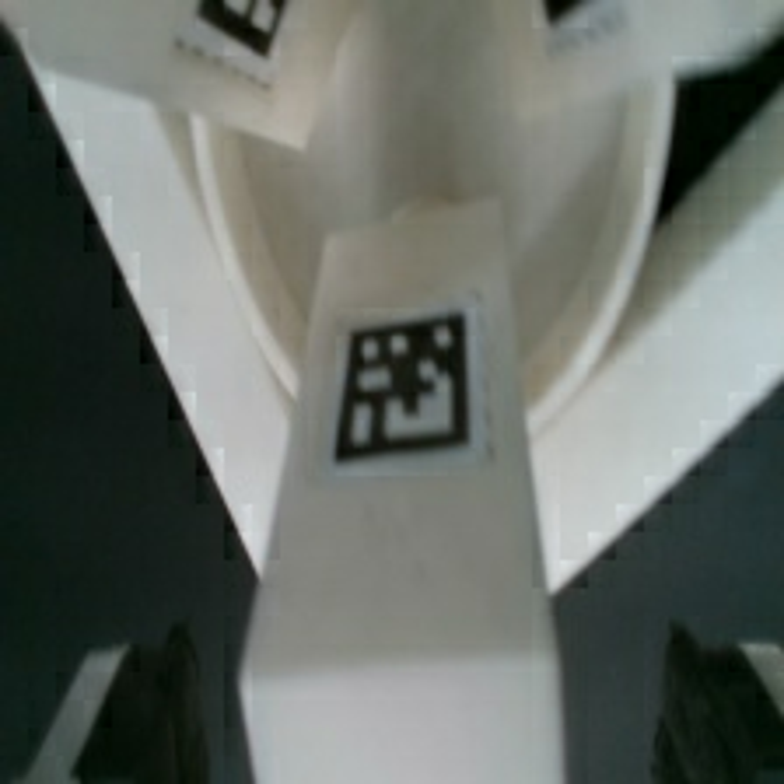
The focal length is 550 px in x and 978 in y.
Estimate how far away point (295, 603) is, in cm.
6.7
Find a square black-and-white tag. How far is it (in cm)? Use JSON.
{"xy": [411, 397], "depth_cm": 8.3}
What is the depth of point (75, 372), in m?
0.162
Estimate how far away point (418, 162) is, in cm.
13.6
